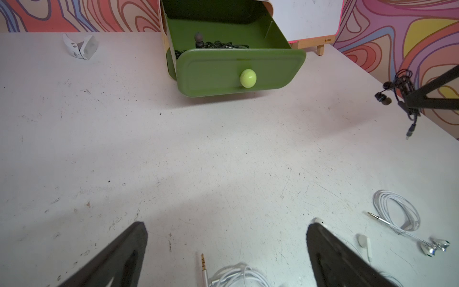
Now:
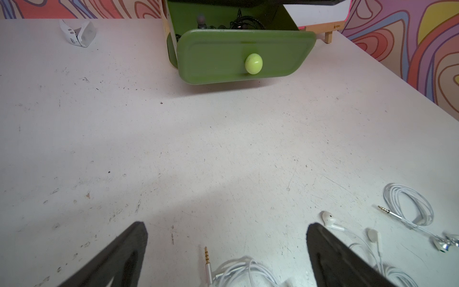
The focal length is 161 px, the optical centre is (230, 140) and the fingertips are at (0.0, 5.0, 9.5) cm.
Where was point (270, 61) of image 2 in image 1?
[264, 76]
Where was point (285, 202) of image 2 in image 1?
[278, 210]
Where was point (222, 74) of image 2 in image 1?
[218, 87]
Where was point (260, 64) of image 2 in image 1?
[254, 78]
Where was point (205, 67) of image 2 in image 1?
[203, 82]
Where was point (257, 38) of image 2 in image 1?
[251, 55]
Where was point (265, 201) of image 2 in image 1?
[260, 208]
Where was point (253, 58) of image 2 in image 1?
[247, 73]
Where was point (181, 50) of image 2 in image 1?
[180, 67]
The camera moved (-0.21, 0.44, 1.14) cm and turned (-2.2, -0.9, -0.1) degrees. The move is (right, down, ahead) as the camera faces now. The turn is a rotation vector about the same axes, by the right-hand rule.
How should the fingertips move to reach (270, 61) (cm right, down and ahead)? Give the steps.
Same point in image 1: (264, 76)
Lens distortion: small
Without the rotation = (264, 76) rotated by (2.2, 0.9, 0.1) degrees = (267, 69)
Disparity in y = 69 - 61 = 8 px, too small to triangulate
Depth by eye ≈ 23.3 cm
Right of the camera ≈ 5.9 cm
Down from the camera ≈ -10.8 cm
From the fingertips = (right, down, depth) - fingertips = (5.9, -10.8, 23.3) - (0.0, 5.0, 9.5) = (5.9, -15.8, 13.8) cm
Between the fingers? no
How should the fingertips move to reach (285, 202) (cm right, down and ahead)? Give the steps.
Same point in image 1: (278, 210)
Lens distortion: small
Without the rotation = (278, 210) rotated by (2.2, 0.9, 0.1) degrees = (280, 203)
Disparity in x = 280 - 285 = -5 px, too small to triangulate
Depth by eye ≈ 22.3 cm
Right of the camera ≈ 7.6 cm
Down from the camera ≈ 8.1 cm
From the fingertips = (right, down, depth) - fingertips = (7.6, 8.1, 22.3) - (0.0, 5.0, 9.5) = (7.6, 3.1, 12.8) cm
Between the fingers? no
